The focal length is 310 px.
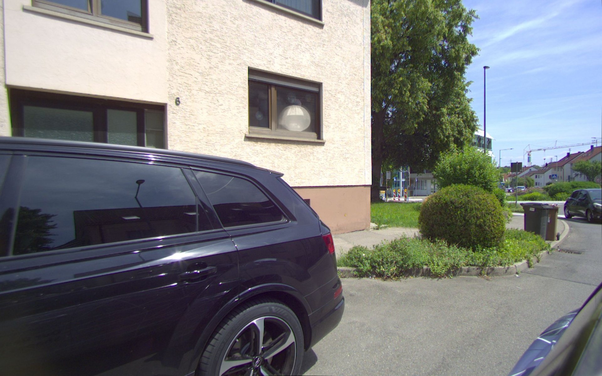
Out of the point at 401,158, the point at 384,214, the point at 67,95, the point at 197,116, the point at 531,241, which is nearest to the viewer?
the point at 67,95

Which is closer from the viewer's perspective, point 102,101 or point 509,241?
point 102,101

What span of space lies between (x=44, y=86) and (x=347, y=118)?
600 centimetres

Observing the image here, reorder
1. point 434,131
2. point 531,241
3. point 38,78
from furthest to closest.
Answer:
1. point 434,131
2. point 531,241
3. point 38,78

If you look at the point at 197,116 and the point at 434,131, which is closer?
the point at 197,116

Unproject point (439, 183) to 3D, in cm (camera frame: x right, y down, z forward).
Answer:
(588, -4, 1284)

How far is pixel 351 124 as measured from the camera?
8027 mm

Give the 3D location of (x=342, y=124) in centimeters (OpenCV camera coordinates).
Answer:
(113, -145, 782)

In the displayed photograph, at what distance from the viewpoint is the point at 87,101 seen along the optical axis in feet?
16.3

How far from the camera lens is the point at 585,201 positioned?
14265mm

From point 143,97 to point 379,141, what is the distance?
1579 centimetres

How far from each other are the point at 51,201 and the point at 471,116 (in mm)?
19578

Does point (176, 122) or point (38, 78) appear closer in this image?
point (38, 78)

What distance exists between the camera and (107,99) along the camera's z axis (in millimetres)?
5073

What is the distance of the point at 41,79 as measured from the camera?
4.47 meters

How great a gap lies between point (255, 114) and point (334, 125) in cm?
558

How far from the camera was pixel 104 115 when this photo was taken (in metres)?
5.07

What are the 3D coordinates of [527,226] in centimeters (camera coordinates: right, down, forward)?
(579, 101, 782)

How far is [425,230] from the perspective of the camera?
627 centimetres

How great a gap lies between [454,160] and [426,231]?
27.1 feet

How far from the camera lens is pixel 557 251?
7.00 m

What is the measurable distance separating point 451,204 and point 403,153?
13.4 metres

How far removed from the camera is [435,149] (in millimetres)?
17897
